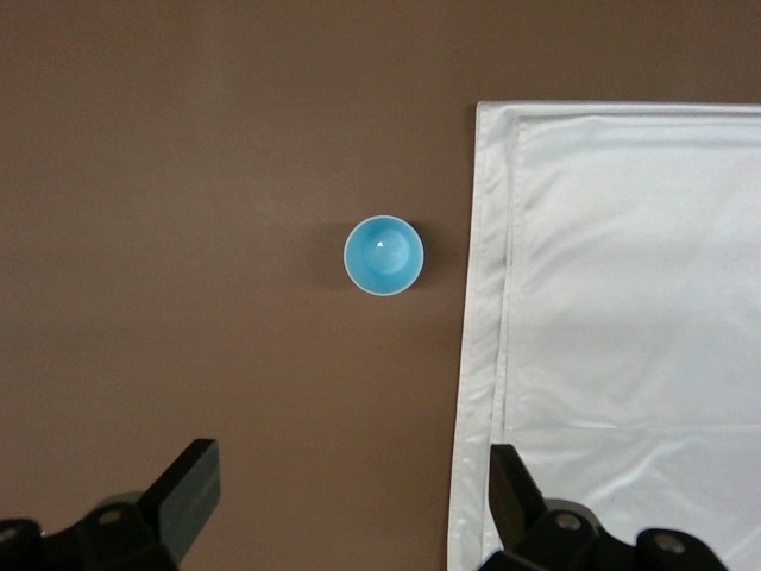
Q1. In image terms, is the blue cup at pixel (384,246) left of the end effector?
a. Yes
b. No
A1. b

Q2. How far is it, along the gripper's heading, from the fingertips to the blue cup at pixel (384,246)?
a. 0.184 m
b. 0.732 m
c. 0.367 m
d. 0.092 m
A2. c

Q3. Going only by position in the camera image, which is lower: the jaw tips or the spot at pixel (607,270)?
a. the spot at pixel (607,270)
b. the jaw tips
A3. b

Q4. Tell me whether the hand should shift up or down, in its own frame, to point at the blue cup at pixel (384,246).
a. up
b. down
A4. a

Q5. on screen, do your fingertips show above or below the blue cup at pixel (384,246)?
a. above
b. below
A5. b

